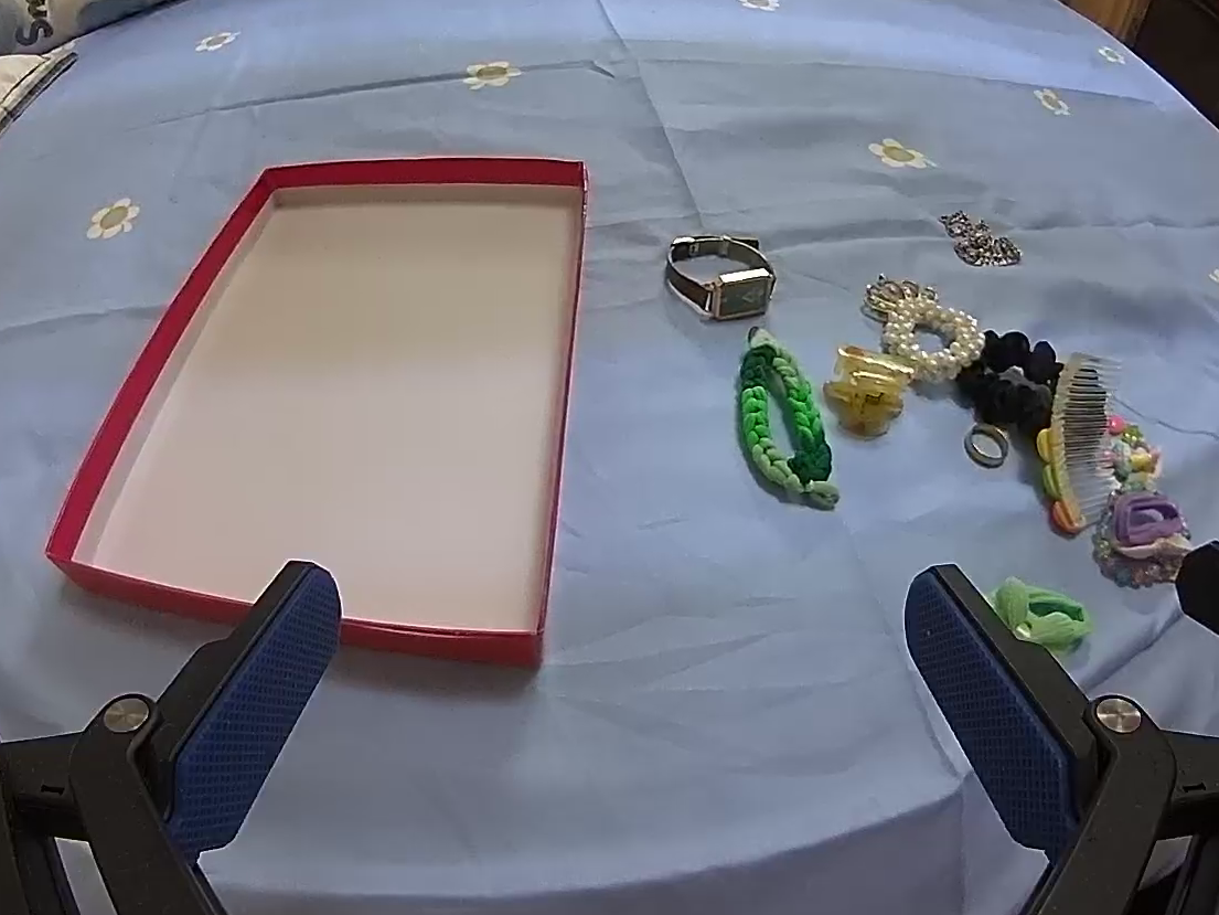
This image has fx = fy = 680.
[request] If I poke the empty red box lid on its right side, will it slide toward the centre of the photo?
[reply] no
[request] Scanning the image column by column from right to left, which do you reach first, the empty red box lid or the watch?
[reply] the watch
